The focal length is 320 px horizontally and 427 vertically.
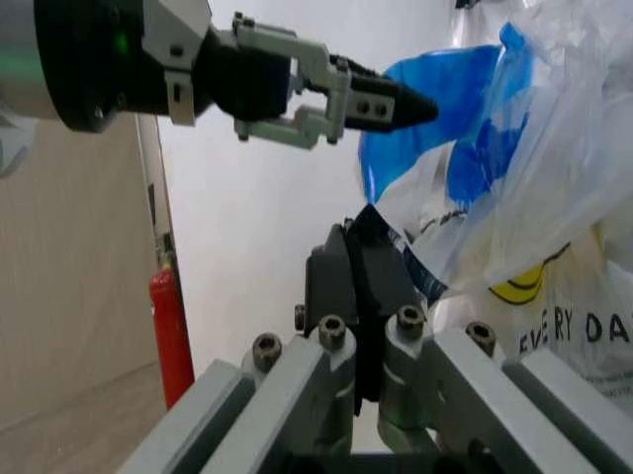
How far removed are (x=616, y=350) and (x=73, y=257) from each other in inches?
80.79

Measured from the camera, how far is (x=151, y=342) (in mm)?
1876

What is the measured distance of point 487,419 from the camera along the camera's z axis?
0.204 ft

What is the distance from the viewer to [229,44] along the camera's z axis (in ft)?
0.488

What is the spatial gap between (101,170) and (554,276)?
205.5cm

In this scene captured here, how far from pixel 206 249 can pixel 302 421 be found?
2.342ft

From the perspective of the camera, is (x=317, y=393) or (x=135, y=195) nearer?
(x=317, y=393)

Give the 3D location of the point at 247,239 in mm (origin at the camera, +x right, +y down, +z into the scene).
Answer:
(-128, -1, 632)

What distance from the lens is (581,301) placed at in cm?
24.6

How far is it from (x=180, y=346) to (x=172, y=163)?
14.42 inches

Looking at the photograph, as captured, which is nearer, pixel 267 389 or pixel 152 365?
pixel 267 389

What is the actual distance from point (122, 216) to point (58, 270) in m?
0.358

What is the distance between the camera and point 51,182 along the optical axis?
1.620 meters

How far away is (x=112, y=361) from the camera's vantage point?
5.740 ft

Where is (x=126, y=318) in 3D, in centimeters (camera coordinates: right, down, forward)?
(-105.4, 33.0, 180.3)

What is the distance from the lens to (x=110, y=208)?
1.780m

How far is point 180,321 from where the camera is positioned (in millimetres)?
872

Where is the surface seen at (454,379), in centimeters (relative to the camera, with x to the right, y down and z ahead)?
(3.1, 2.3, 7.1)

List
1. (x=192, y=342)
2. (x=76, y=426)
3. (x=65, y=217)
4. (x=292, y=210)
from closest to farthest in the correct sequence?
(x=292, y=210) < (x=192, y=342) < (x=76, y=426) < (x=65, y=217)

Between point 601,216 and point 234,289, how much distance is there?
0.589 m

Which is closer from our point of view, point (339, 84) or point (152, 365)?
point (339, 84)

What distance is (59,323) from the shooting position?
161.7 centimetres

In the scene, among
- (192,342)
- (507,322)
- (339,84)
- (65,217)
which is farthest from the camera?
(65,217)
